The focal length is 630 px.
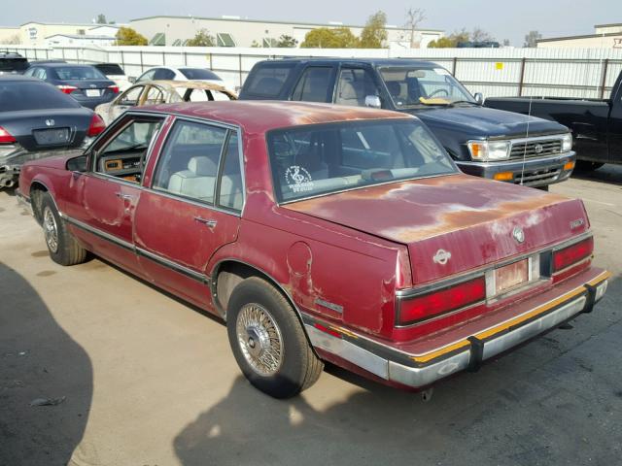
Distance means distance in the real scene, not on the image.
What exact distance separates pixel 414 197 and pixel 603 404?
5.30 feet

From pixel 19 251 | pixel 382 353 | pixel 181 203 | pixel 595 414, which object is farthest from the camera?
pixel 19 251

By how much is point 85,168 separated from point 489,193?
3.32 meters

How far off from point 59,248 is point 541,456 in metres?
4.64

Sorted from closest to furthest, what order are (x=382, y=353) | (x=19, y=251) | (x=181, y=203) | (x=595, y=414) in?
(x=382, y=353) → (x=595, y=414) → (x=181, y=203) → (x=19, y=251)

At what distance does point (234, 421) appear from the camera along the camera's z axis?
3529 mm

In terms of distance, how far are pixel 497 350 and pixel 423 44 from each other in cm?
7103

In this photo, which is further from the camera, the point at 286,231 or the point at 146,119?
the point at 146,119

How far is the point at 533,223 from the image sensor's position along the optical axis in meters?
3.50

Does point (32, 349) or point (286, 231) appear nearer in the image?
point (286, 231)

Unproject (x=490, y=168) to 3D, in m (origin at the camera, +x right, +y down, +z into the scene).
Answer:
(1.98, -0.71, 6.99)

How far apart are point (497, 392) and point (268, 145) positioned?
6.64ft

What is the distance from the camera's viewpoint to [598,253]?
20.9 ft

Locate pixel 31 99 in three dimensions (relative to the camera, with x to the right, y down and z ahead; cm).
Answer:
(-409, -196, 929)

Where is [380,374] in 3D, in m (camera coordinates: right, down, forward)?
(0.33, 0.67, 3.00)

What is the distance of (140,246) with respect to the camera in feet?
15.2

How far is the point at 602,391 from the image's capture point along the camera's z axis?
3809mm

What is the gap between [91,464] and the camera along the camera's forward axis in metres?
3.18

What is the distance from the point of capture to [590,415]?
3553mm

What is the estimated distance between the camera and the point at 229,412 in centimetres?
362

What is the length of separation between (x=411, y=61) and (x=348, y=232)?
5979mm

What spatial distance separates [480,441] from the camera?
331cm
